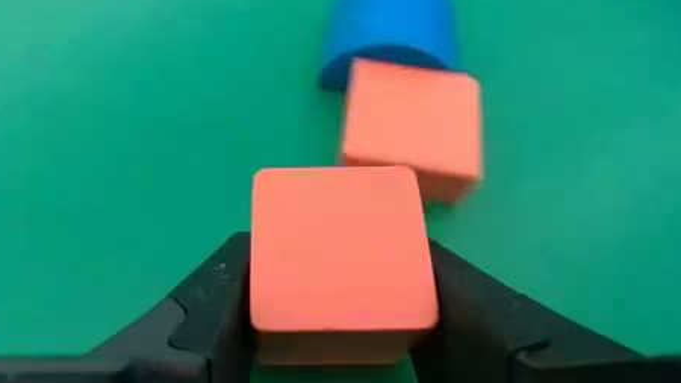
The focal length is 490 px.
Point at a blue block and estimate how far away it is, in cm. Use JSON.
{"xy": [392, 18], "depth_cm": 12.9}
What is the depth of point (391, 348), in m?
0.087
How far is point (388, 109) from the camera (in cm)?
11.8
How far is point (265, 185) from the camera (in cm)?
9.2
